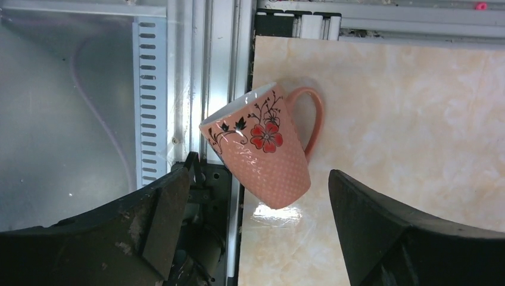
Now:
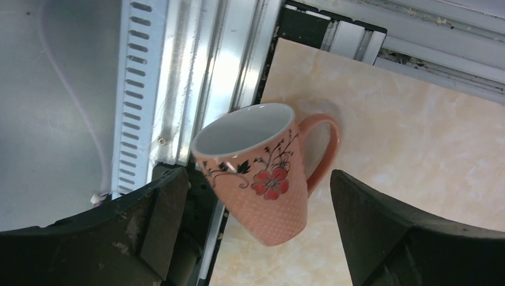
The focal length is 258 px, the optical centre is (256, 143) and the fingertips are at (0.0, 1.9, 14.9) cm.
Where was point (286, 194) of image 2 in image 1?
[282, 147]
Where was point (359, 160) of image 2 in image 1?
[346, 123]
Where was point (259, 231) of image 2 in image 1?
[267, 190]
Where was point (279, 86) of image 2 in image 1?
[263, 74]
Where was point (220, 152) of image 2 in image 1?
[219, 116]
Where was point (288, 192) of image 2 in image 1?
[284, 146]
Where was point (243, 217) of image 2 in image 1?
[250, 177]
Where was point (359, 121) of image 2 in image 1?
[337, 88]
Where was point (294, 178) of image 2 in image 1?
[286, 132]
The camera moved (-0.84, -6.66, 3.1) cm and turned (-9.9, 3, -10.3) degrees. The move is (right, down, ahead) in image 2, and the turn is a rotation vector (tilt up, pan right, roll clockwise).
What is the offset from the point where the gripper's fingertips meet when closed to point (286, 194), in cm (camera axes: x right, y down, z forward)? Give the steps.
In image 1: (282, 147)
Lens distortion: small
Corrected for the turn = (282, 147) rotated by (9.9, -3, 10.3) degrees = (272, 106)
Disparity in y = 106 - 194 = -88 px
Pixels from centre = 106 - 143 = -37 px
Depth = (focal length * move down - pixels from centre * move ahead) / disparity = (258 * (-6.66) - (-37) * 3.1) / (-88) = (-1718.28 - (-114.7)) / (-88) = -1603.58 / (-88) = 18.2 cm
Right of the camera = (x - centre x) * depth / focal length = (286 - 256) * 18.2 / 258 = 2.1 cm
Down from the camera = (y - centre y) * depth / focal length = (194 - 143) * 18.2 / 258 = 3.6 cm
Offset = (right, down, depth) - fingertips = (2.1, 3.6, 18.2) - (0.0, 1.9, 14.9) = (2.1, 1.7, 3.3) cm
Between the fingers? no
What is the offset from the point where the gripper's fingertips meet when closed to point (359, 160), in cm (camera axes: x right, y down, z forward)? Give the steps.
In image 1: (346, 123)
Lens distortion: small
Corrected for the turn = (346, 123) rotated by (9.9, -3, 10.3) degrees = (339, 94)
Disparity in y = 94 - 160 = -66 px
Pixels from centre = 94 - 143 = -49 px
Depth = (focal length * move down - pixels from centre * move ahead) / disparity = (258 * (-6.66) - (-49) * 3.1) / (-66) = (-1718.28 - (-151.9)) / (-66) = -1566.38 / (-66) = 23.7 cm
Right of the camera = (x - centre x) * depth / focal length = (359 - 256) * 23.7 / 258 = 9.5 cm
Down from the camera = (y - centre y) * depth / focal length = (160 - 143) * 23.7 / 258 = 1.6 cm
Offset = (right, down, depth) - fingertips = (9.5, 1.6, 23.7) - (0.0, 1.9, 14.9) = (9.5, -0.3, 8.8) cm
Between the fingers? no
